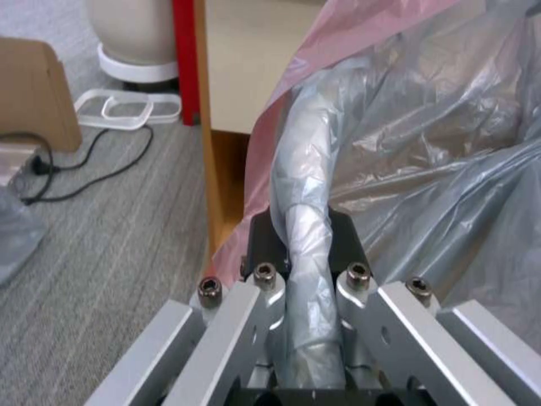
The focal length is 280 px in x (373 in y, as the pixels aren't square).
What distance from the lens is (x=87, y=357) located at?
45.6cm

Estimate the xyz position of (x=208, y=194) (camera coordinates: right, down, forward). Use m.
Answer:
(-0.099, -0.009, 0.441)

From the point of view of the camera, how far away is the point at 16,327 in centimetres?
47.5

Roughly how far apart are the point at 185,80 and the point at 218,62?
0.58 metres

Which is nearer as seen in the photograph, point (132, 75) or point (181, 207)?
point (181, 207)

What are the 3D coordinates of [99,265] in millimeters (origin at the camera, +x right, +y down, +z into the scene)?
(-353, 98, 564)

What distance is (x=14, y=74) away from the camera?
0.68m

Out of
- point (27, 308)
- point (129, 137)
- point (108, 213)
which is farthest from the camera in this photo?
point (129, 137)

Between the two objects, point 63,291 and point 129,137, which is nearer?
point 63,291

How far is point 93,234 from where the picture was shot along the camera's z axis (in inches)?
24.01

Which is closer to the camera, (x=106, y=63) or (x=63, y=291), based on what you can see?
(x=63, y=291)

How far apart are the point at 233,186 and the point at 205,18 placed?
0.35 metres

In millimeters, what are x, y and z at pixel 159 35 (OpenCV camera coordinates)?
(-364, -410, 894)

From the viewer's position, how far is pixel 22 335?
1.531 ft

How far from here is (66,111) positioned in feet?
2.45

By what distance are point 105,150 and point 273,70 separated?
0.67 meters

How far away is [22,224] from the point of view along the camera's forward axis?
1.777 ft

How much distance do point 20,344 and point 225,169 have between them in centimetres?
40.9

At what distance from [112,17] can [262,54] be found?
770 mm

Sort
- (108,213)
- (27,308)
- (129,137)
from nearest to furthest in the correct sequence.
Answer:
(27,308) → (108,213) → (129,137)

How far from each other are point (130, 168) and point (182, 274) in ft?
1.09

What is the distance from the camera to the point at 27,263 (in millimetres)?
551

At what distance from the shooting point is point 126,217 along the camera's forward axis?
65.1cm
